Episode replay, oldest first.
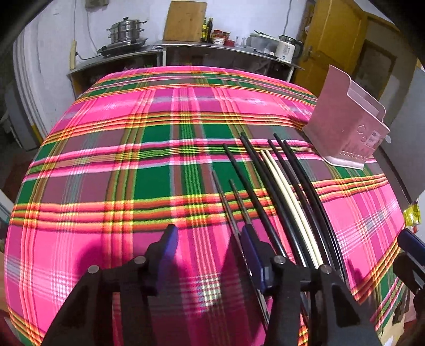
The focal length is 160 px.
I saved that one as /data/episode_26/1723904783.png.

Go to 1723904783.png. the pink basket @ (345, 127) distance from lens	16.2 centimeters
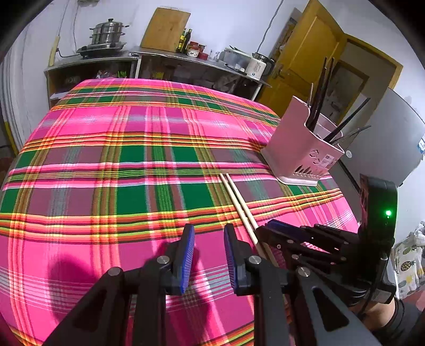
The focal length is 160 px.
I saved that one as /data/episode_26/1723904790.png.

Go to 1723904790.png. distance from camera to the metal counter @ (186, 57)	94.0 centimeters
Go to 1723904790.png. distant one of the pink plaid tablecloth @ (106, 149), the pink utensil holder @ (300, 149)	the pink utensil holder
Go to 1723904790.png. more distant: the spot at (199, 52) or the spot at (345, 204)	the spot at (199, 52)
